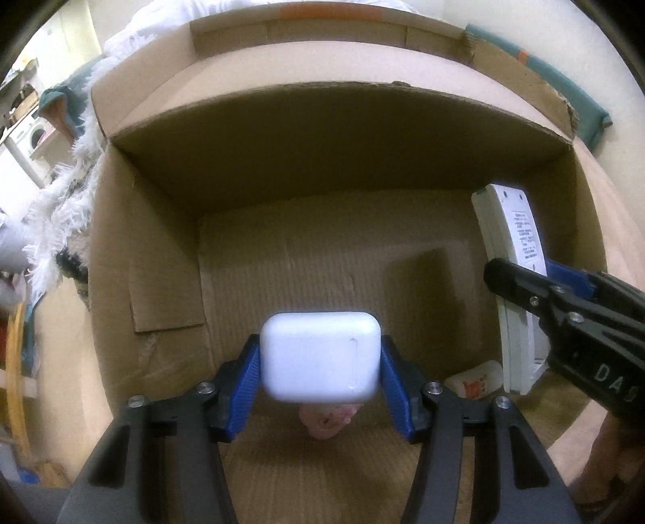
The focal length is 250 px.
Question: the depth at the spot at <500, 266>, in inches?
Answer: I'd say 4.0 inches.

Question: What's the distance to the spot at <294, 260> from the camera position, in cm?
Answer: Roughly 16.7 centimetres from the viewpoint.

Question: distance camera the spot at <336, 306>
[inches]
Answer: Approximately 6.5 inches.

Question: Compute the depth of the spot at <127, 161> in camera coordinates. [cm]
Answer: About 7.8 centimetres.

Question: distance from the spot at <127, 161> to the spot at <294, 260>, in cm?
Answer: Close to 12.1 centimetres.

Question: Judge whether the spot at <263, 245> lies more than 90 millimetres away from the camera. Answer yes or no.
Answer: Yes.

